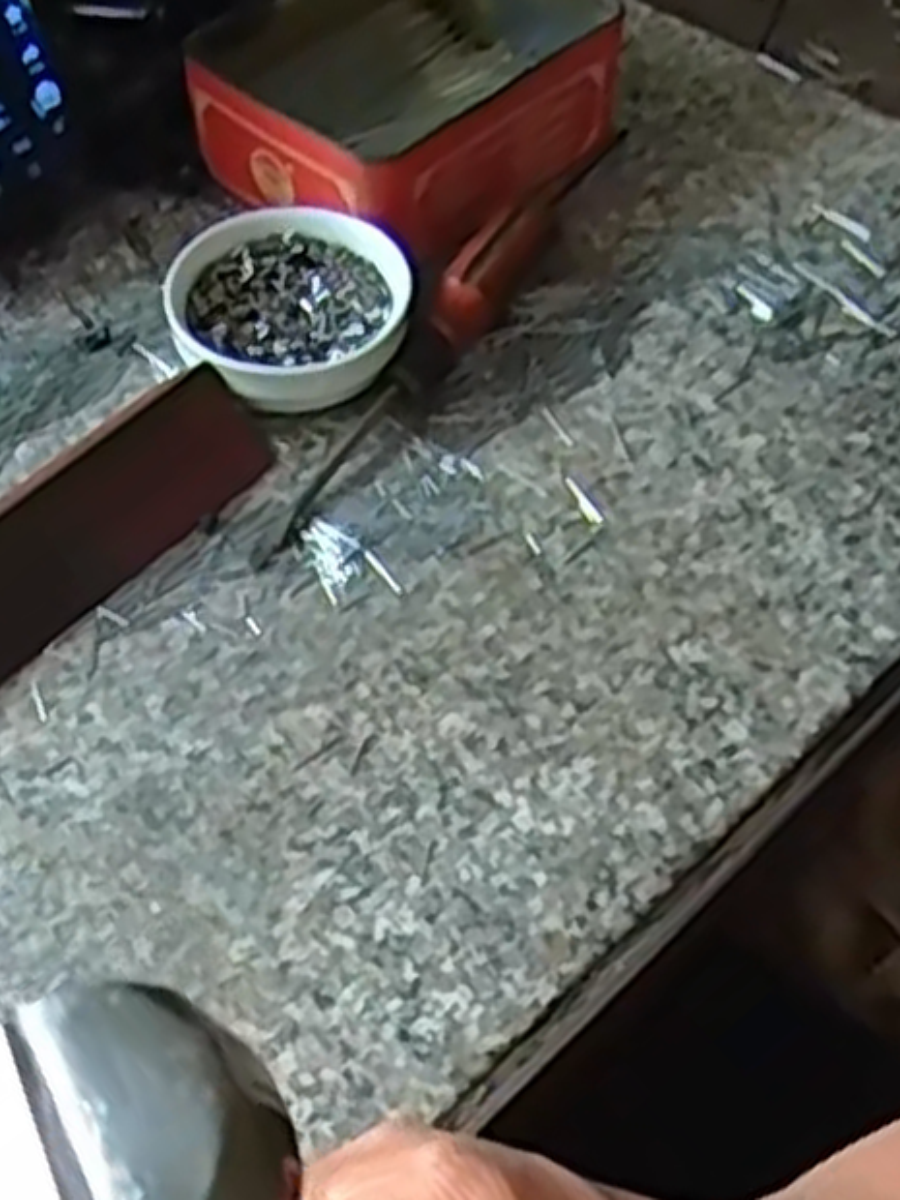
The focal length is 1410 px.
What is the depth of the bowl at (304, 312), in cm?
42.8
